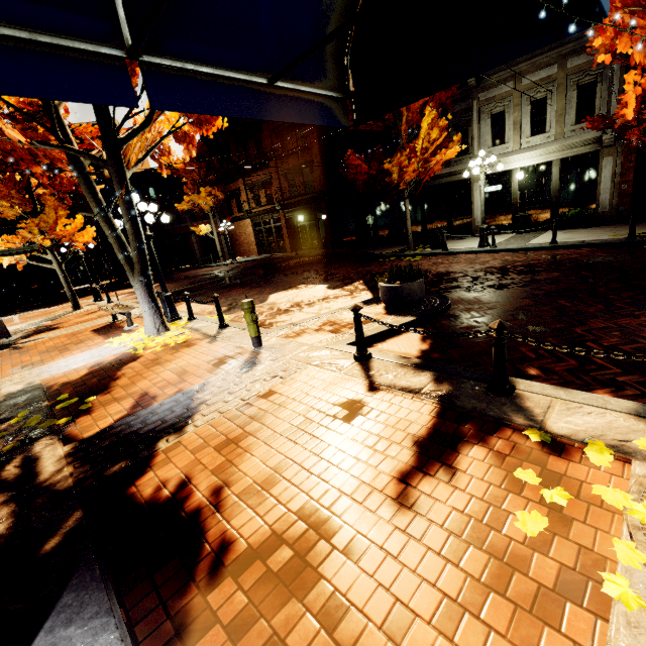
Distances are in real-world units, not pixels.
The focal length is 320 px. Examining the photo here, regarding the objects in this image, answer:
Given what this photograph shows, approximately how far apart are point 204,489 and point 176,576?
31.2 inches

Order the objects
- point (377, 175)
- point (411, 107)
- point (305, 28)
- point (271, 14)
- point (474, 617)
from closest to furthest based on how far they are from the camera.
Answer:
point (474, 617), point (271, 14), point (305, 28), point (411, 107), point (377, 175)

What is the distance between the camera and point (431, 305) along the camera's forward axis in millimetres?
7102

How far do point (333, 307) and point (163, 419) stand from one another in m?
5.46

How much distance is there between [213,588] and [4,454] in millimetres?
3886

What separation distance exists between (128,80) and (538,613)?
377 centimetres

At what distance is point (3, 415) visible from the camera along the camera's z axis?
530cm

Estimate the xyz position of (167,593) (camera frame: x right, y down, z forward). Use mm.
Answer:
(-1038, 1798, 2150)

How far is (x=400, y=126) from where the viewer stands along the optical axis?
13.3m

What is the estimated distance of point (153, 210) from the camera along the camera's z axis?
30.2 feet

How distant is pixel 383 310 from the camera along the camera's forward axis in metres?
7.43

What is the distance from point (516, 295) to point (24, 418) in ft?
31.2

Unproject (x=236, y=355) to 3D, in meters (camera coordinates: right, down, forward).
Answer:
(-1.65, 0.63, 6.19)

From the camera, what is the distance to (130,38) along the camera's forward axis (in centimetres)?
188

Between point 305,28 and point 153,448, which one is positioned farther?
point 153,448

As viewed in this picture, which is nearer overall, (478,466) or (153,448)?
(478,466)

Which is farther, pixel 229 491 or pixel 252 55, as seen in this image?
pixel 229 491

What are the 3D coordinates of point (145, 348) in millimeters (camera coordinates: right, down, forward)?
(-4205, 611, 7668)

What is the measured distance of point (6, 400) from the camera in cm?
593

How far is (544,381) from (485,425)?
54.0 inches

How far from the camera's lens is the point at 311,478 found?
2.89 metres

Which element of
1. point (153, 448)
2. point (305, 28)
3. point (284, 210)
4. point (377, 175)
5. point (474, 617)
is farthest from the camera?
point (284, 210)

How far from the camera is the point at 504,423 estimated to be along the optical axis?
3.17m
